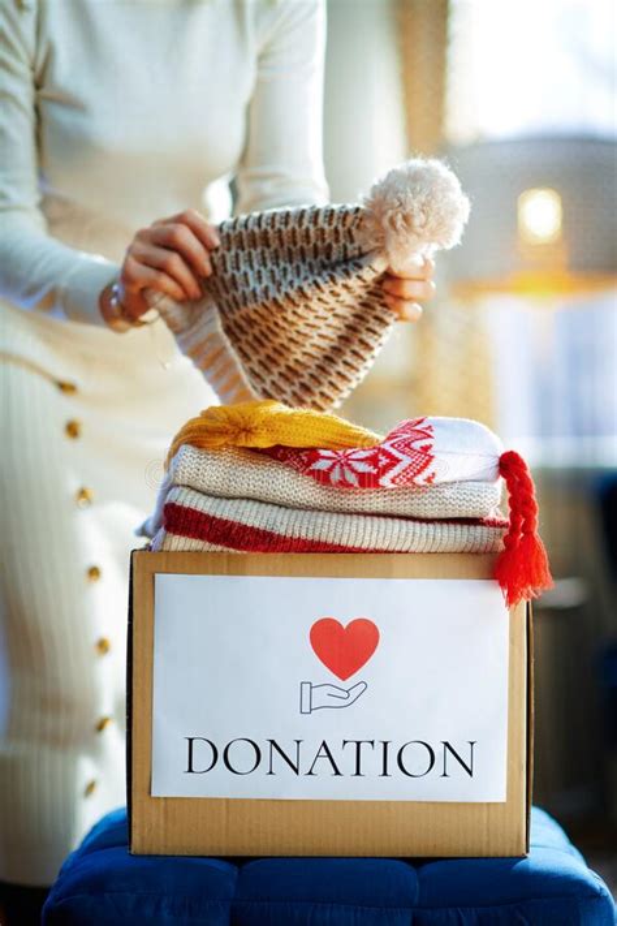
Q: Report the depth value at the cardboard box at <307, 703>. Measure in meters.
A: 1.46 m
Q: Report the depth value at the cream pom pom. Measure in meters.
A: 1.58 m
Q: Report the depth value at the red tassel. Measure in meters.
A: 1.45 m
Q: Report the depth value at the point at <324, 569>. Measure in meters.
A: 1.46 m
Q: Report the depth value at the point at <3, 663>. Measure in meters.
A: 1.94 m
